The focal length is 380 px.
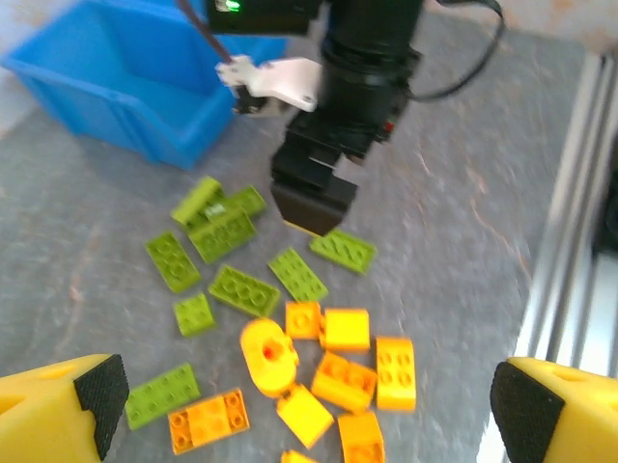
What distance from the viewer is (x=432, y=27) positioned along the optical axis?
0.609 meters

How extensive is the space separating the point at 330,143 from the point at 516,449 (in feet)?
0.688

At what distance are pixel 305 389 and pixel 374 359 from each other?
7.1 cm

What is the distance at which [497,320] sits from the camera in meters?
0.365

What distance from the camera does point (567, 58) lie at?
0.552 m

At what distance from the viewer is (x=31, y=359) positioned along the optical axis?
0.370 m

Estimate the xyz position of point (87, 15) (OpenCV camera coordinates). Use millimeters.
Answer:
(-292, -292, 506)

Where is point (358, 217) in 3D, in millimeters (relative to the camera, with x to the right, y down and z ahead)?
(62, -17, 433)

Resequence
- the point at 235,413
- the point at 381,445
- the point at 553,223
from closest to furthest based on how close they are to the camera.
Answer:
the point at 381,445 < the point at 235,413 < the point at 553,223

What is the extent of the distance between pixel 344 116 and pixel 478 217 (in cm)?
24.2

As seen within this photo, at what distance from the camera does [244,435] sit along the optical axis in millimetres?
327

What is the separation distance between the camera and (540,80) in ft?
1.743

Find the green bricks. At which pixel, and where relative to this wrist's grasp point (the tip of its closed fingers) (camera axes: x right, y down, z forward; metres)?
[227, 231], offset (-0.083, -0.035, 0.312)

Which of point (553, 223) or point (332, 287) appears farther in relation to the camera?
point (553, 223)

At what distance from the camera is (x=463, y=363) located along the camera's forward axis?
0.347m

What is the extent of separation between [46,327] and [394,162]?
1.401 ft

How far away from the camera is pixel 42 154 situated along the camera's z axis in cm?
51.1

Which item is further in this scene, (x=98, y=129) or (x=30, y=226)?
(x=98, y=129)
